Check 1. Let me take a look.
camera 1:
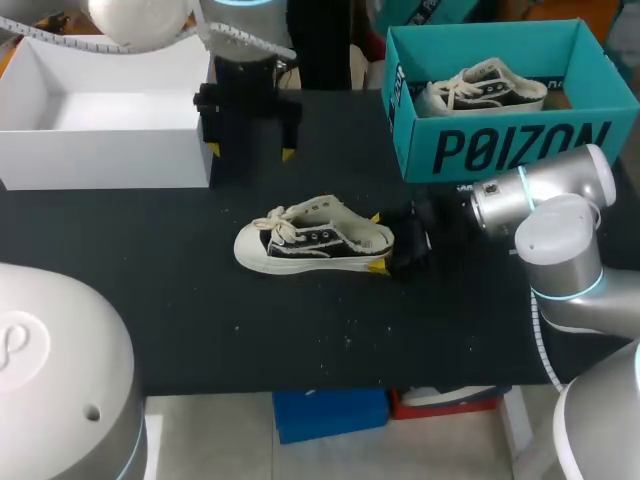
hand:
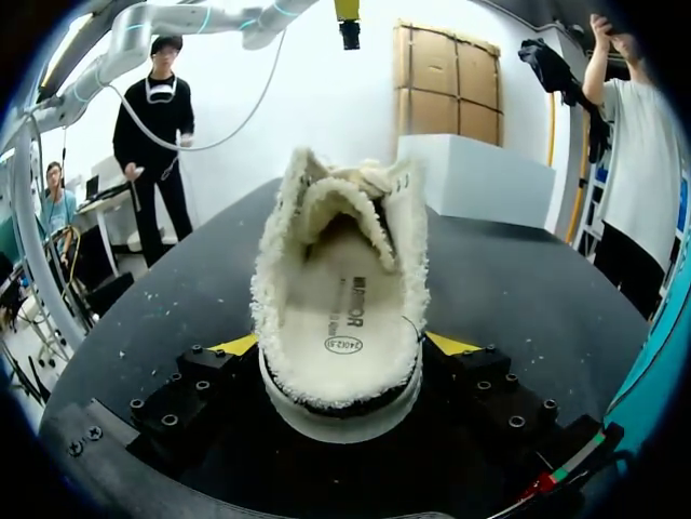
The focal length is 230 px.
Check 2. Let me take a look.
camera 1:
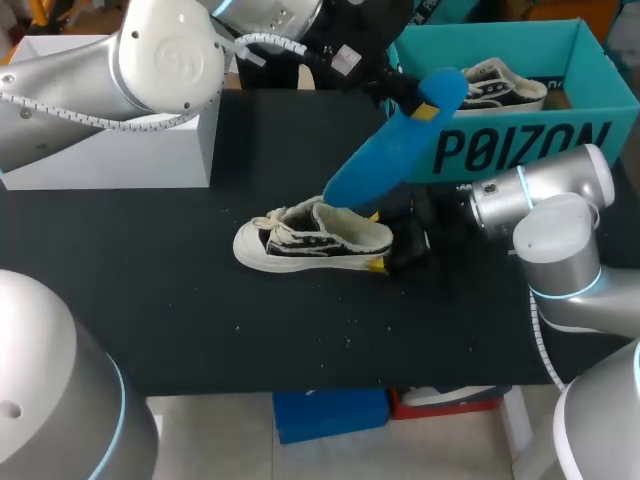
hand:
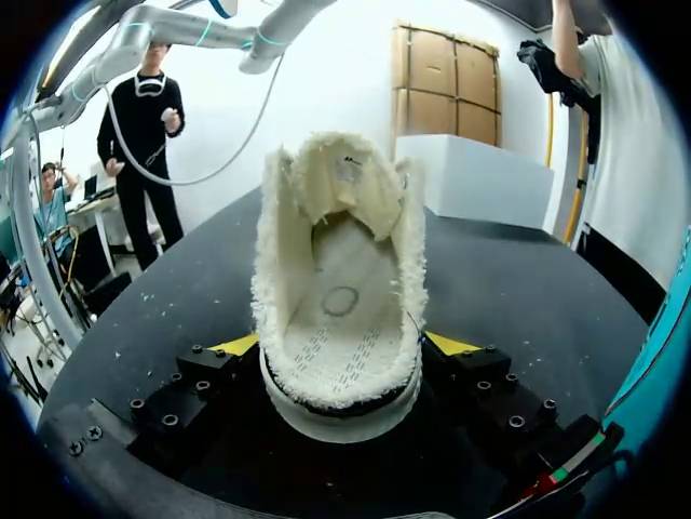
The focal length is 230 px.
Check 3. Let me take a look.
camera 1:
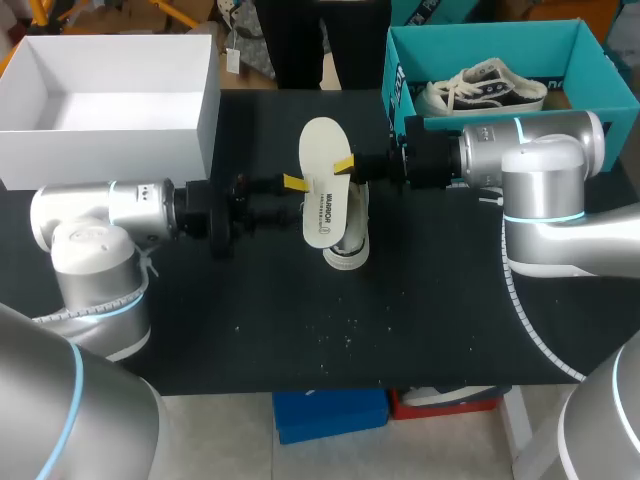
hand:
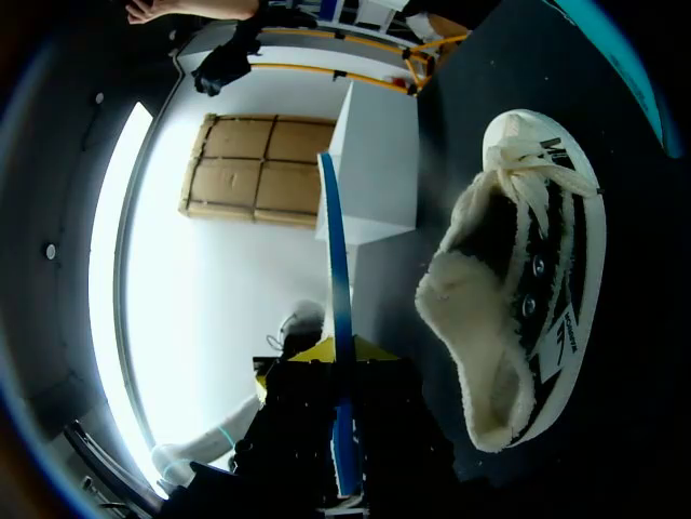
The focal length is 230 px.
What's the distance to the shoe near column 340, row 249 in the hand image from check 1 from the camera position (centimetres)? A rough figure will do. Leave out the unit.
17
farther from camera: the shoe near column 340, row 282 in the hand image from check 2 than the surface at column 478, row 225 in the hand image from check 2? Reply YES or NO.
NO
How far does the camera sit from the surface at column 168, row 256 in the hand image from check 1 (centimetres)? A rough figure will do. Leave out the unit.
21
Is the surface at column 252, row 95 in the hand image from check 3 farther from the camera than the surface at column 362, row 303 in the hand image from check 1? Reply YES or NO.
YES
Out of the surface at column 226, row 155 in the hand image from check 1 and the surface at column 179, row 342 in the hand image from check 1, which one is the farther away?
surface at column 226, row 155 in the hand image from check 1
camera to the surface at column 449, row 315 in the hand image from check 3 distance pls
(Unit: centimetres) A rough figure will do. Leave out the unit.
13
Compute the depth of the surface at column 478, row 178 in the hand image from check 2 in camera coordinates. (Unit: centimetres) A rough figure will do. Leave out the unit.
33
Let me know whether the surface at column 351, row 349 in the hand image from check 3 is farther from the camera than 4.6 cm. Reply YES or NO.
YES
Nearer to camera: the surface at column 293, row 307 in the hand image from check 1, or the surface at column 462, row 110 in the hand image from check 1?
surface at column 293, row 307 in the hand image from check 1
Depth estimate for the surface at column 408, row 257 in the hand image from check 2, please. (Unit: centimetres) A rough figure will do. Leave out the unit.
10
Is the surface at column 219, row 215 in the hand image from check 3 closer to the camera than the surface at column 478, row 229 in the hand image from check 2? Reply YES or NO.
NO
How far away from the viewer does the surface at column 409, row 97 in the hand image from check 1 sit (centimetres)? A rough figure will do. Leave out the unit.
113
